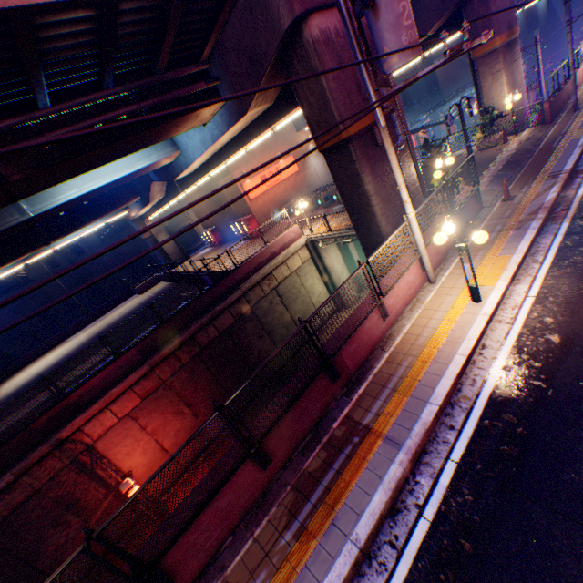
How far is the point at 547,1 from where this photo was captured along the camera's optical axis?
69.8 m

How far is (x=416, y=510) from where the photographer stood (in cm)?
458

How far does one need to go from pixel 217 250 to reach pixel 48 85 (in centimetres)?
2472

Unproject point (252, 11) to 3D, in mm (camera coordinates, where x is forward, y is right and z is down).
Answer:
(7938, -1054, -7627)

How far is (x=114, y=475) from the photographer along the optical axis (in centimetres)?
1356

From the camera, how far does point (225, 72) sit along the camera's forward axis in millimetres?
9891

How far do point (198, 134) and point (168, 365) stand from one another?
1115 cm

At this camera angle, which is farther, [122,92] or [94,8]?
[122,92]

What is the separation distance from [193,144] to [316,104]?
7478 millimetres

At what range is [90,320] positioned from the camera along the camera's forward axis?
31.1 metres

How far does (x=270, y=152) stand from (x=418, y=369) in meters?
25.8

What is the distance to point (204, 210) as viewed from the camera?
3284 cm

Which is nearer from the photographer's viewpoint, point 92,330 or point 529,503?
point 529,503

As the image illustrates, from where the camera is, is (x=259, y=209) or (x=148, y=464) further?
(x=259, y=209)

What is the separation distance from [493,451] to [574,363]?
7.60 feet

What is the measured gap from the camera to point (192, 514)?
188 inches

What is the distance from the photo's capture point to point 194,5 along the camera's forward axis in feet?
25.9

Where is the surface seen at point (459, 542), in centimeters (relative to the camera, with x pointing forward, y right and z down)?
(406, 234, 350)

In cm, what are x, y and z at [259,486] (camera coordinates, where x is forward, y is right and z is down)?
(575, -64, 385)

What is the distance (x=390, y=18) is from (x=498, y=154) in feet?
43.9

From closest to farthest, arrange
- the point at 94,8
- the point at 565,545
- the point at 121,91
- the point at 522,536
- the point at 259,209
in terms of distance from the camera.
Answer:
the point at 565,545 → the point at 522,536 → the point at 94,8 → the point at 121,91 → the point at 259,209

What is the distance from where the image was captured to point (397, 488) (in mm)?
4879

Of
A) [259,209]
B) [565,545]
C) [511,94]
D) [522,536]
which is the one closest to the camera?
[565,545]
